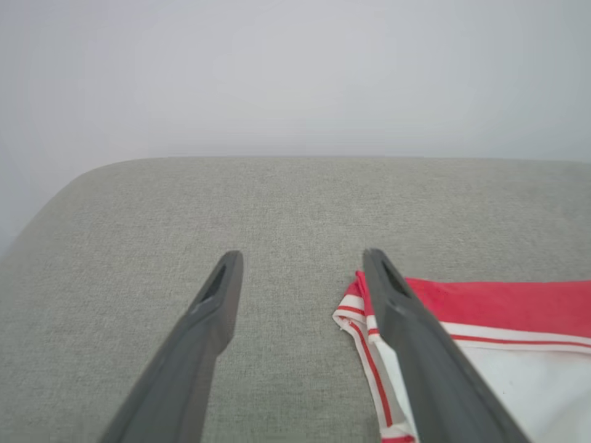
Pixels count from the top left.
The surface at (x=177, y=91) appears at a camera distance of 45.7 centimetres.
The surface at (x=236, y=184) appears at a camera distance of 34.4 centimetres.
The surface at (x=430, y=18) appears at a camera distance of 40.0 centimetres.
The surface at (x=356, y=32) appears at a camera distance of 41.6 centimetres.
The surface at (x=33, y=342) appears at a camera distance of 21.4 centimetres.
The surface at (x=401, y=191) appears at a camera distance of 32.3 centimetres.
